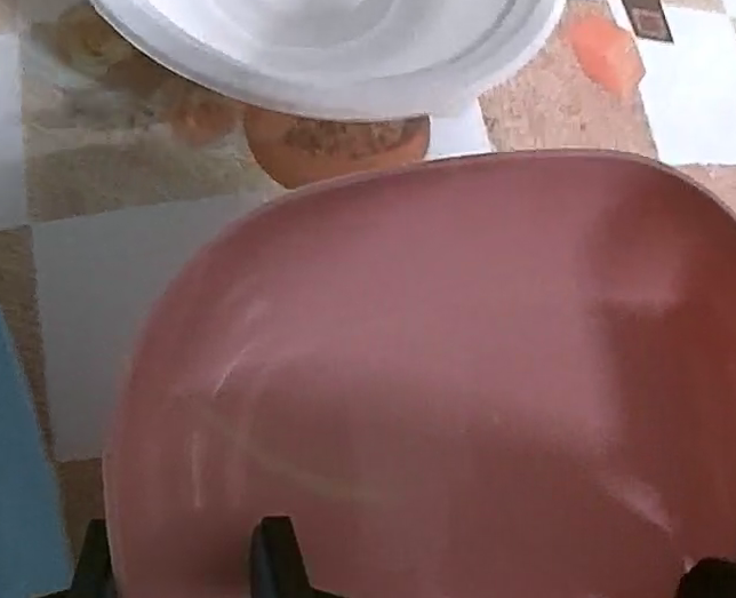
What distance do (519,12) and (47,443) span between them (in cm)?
18.2

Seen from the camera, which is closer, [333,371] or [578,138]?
[333,371]

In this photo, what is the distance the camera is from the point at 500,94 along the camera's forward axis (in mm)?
227

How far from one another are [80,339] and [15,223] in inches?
1.57

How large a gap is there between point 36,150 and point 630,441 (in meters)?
0.179

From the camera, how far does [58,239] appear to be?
0.608 ft

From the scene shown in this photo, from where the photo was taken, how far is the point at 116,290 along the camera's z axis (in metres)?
0.187

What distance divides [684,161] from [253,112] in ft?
0.517

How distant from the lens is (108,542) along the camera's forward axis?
3.80 inches

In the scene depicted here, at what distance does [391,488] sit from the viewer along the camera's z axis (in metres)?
0.139

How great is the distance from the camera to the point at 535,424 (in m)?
0.148

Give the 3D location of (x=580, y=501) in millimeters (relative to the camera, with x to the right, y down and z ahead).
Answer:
(49, 43, 148)

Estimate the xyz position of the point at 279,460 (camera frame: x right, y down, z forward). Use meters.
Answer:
(-0.017, 0.031, 0.132)

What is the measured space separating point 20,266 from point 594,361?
0.153 metres

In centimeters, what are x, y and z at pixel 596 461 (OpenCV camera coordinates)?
(5.3, 3.5, 15.0)

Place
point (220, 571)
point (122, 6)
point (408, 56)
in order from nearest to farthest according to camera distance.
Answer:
point (220, 571) < point (122, 6) < point (408, 56)

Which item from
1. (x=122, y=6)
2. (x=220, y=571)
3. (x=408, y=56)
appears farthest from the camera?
(x=408, y=56)

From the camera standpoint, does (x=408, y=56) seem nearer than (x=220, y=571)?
No

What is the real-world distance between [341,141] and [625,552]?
0.455ft

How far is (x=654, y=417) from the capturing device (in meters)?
0.152

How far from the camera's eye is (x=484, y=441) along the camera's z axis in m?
0.145

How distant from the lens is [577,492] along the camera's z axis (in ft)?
0.487

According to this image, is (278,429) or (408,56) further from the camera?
(408,56)
